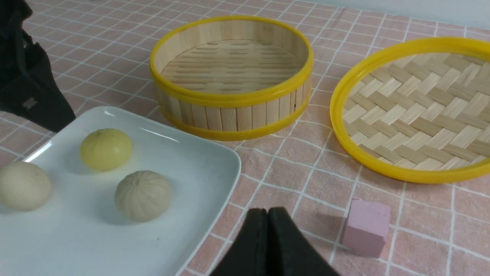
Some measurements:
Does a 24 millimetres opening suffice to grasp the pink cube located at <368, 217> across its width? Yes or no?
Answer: No.
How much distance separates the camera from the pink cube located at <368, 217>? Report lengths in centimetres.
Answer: 31.0 centimetres.
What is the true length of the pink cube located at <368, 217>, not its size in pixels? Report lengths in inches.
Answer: 1.9 inches.
